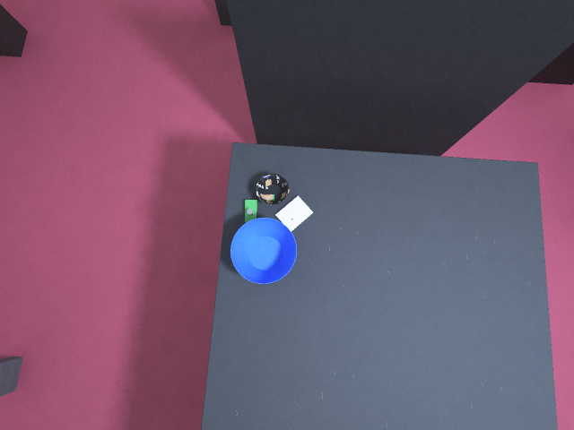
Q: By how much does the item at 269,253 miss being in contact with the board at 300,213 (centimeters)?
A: 3.4
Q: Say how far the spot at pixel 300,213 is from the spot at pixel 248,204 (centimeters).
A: 15.3
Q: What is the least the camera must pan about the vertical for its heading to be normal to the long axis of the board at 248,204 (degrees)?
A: 89
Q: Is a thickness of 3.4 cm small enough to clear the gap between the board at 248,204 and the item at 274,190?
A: No.
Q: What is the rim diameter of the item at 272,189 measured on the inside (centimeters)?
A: 9.0
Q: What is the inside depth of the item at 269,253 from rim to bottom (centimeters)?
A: 8.4
